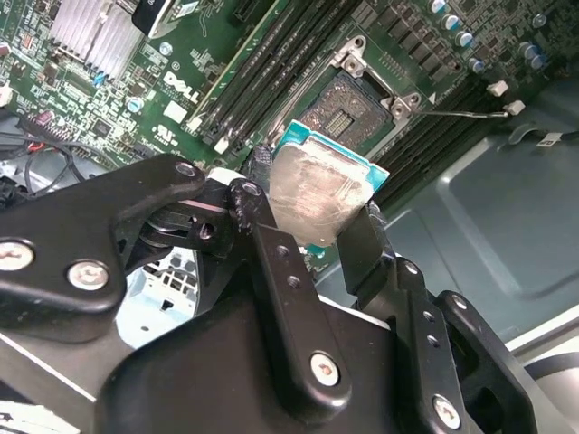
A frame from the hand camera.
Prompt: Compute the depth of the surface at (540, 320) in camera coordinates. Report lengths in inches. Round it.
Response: From the viewpoint of this photo, the surface at (540, 320) is 6 inches away.

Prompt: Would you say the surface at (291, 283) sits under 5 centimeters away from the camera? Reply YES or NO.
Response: NO.

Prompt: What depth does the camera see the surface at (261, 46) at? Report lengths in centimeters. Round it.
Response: In camera coordinates, the surface at (261, 46) has a depth of 23 centimeters.

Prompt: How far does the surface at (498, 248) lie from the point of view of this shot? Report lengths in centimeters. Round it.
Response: The distance from the camera to the surface at (498, 248) is 21 centimeters.

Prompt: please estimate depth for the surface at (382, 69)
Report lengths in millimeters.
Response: The surface at (382, 69) has a depth from the camera of 238 millimeters.

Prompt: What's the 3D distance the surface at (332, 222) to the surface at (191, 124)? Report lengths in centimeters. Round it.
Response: Measured in 3D, the distance from the surface at (332, 222) to the surface at (191, 124) is 13 centimeters.

